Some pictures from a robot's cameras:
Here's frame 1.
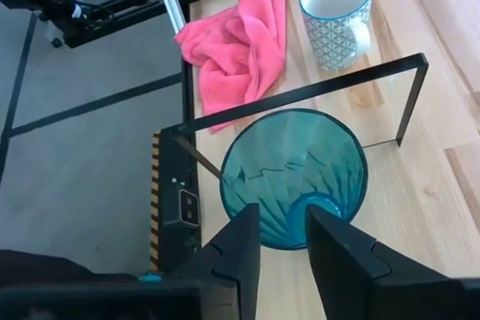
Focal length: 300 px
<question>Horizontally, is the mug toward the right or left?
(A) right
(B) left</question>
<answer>(A)</answer>
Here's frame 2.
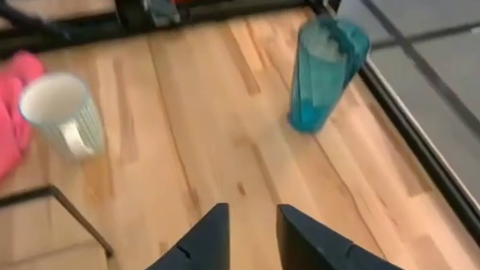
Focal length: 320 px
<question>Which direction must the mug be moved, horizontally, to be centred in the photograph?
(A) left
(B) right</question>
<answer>(B)</answer>
